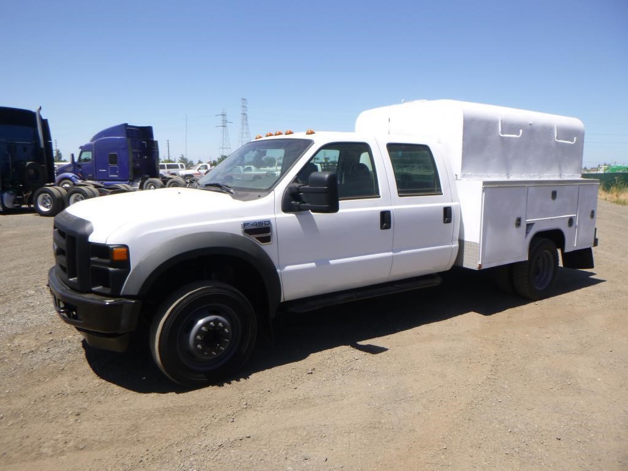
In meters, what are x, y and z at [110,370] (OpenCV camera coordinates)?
(-1.75, 1.15, 4.15)

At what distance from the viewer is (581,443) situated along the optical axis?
10.4 feet

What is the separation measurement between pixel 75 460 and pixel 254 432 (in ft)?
3.59

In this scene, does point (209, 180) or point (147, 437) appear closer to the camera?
point (147, 437)

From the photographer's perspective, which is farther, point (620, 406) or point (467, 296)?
point (467, 296)

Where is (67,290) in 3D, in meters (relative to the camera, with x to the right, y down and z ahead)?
(-1.90, 0.42, 3.73)

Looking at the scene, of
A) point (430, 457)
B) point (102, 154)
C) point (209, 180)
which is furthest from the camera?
point (102, 154)

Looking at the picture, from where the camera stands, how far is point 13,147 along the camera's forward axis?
52.3 ft

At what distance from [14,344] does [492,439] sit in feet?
13.8

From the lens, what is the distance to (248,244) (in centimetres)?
392

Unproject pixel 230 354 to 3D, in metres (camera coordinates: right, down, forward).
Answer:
(-0.69, 0.98, 3.97)

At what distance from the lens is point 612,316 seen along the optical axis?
19.1ft

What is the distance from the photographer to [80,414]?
11.3 feet

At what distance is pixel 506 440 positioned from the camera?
3184mm

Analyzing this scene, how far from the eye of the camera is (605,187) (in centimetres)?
3059

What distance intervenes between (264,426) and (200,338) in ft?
2.82

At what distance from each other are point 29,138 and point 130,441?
53.2ft

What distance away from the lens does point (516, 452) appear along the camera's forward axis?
3.05 metres

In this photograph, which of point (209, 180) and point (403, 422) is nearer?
point (403, 422)

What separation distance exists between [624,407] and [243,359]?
2.97m

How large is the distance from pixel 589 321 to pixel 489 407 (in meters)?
2.78

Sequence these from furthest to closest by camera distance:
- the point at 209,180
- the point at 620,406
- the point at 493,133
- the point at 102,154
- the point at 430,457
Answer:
the point at 102,154 → the point at 493,133 → the point at 209,180 → the point at 620,406 → the point at 430,457

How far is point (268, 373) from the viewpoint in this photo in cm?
414
